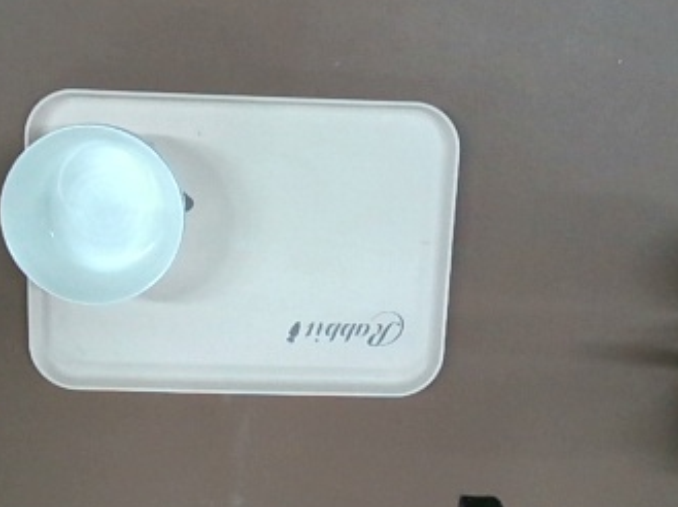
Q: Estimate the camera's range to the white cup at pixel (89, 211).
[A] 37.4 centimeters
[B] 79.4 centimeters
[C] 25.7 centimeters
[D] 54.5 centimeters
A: [D] 54.5 centimeters
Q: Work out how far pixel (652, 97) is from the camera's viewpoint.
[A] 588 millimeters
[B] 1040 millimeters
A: [A] 588 millimeters
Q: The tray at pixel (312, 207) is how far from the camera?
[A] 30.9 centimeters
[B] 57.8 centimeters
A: [B] 57.8 centimeters
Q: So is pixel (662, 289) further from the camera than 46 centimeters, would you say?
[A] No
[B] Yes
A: [B] Yes
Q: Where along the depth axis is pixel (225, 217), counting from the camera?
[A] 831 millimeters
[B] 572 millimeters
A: [B] 572 millimeters
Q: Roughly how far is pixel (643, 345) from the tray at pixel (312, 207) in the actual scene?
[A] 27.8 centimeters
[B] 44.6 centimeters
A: [A] 27.8 centimeters
